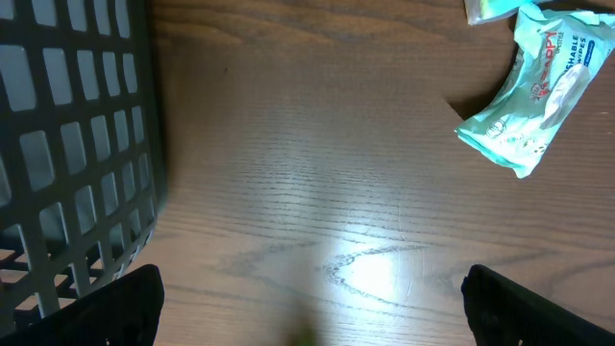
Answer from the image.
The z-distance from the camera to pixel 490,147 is 23 centimetres.
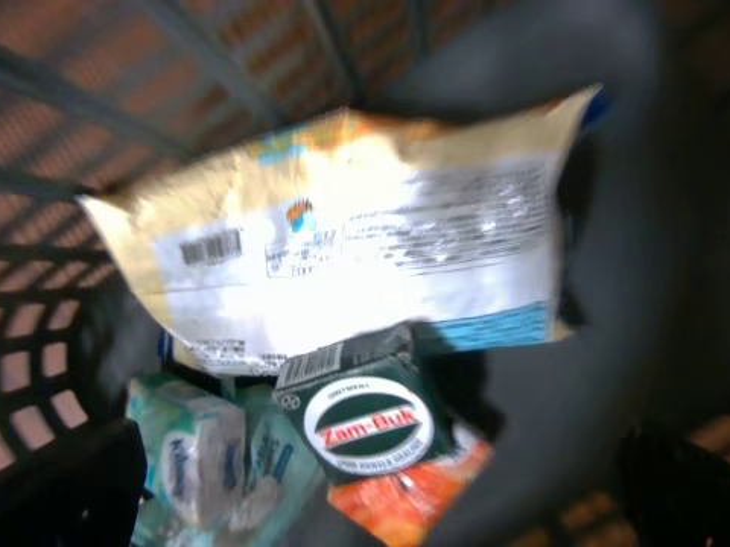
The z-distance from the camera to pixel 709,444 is 23 centimetres.
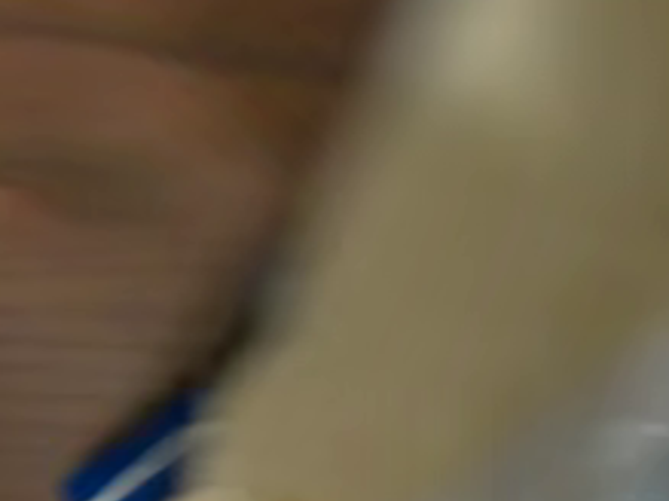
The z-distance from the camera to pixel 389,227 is 13 centimetres.
